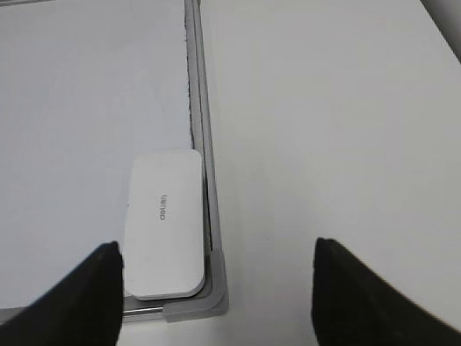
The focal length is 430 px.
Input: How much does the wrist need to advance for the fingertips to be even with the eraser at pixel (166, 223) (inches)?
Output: 7.3 inches.
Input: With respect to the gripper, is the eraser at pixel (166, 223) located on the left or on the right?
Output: Left.
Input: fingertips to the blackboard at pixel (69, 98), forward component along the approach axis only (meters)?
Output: 0.363 meters.
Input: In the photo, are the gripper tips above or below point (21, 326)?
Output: Above.
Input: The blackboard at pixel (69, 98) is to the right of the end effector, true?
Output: No.
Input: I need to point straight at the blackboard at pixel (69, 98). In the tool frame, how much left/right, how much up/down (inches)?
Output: Left: 5.9 inches / down: 1.6 inches.
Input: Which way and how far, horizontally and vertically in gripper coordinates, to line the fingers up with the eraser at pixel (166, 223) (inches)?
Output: Left: 1.3 inches / down: 3.6 inches.
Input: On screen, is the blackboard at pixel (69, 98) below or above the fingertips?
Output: Above.
